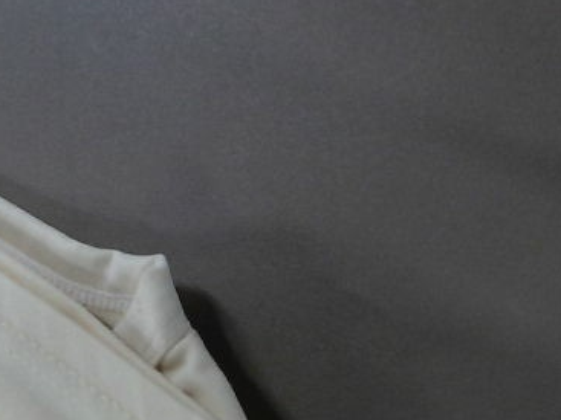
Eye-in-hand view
additional distance the surface at (161,60) beyond the surface at (496,345) (millimetres) ... 28
depth at the surface at (185,269) (millimetres) ... 199
the surface at (185,269) ↔ the surface at (161,60) distance (millimetres) ... 62
